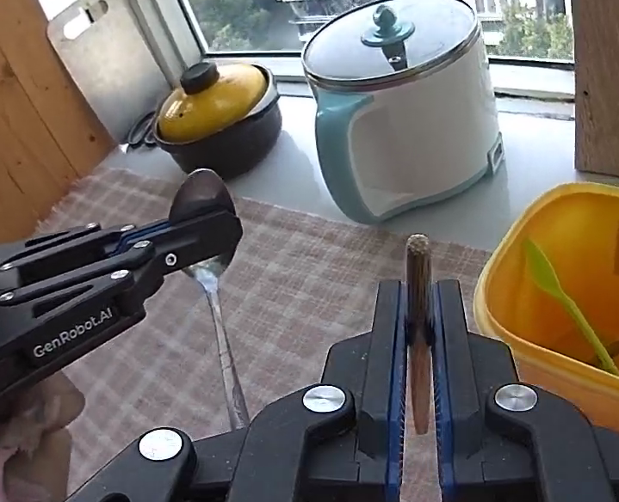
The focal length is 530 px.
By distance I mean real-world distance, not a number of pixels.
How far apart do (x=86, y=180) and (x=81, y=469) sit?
1.550ft

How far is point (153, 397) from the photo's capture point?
1.522ft

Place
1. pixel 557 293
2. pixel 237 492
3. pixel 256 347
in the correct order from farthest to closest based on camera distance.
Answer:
1. pixel 256 347
2. pixel 557 293
3. pixel 237 492

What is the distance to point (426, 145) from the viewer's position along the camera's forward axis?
443mm

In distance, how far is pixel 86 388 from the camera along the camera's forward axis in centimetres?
49.8

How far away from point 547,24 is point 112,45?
2.131ft

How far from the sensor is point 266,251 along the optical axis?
0.54 meters

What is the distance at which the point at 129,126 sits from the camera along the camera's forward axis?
0.83 meters

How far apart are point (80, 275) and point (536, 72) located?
538mm

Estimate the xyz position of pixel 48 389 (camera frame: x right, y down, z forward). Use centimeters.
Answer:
(-11.3, 6.2, 20.3)

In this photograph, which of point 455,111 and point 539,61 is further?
point 539,61

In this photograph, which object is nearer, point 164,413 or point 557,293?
point 557,293

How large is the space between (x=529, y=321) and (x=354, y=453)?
251 mm

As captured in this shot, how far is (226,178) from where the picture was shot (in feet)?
2.12

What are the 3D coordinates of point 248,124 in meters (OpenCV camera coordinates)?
(-0.072, -0.141, 0.591)

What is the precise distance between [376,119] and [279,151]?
251 millimetres

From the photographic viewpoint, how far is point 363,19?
488 millimetres

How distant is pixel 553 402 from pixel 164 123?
61.2 cm

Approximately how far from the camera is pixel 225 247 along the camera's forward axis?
0.24 metres

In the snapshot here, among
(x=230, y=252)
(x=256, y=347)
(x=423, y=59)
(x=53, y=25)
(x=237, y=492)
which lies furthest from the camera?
(x=53, y=25)

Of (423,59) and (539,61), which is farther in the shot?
(539,61)

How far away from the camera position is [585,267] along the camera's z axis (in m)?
0.30

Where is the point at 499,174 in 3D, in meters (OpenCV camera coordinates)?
(0.185, -0.073, 0.491)
